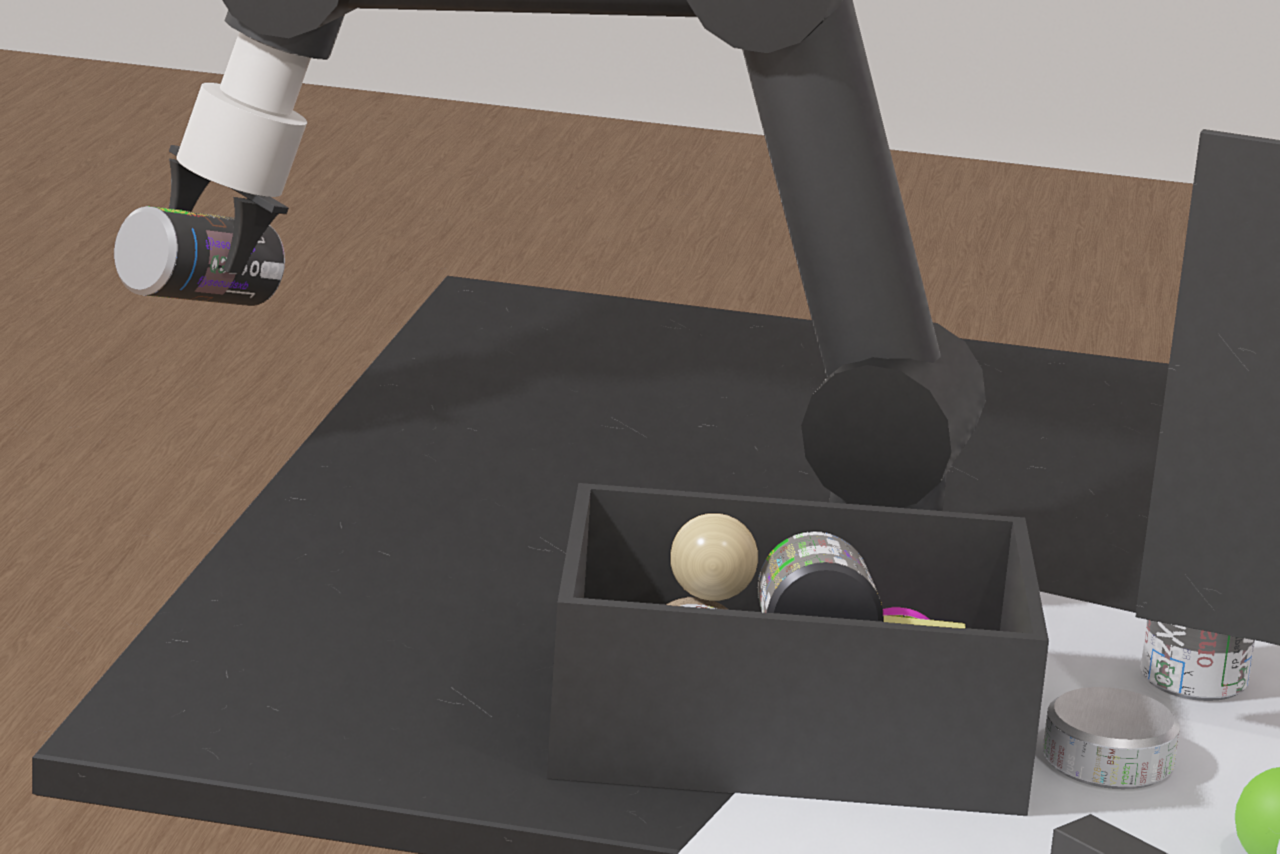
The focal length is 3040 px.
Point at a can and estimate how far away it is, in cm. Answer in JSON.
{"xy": [194, 258], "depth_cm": 225.6}
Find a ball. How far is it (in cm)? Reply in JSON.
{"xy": [714, 557], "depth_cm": 195.5}
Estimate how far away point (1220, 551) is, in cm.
195.4
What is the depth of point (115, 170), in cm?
593.5
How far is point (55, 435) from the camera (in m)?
4.59
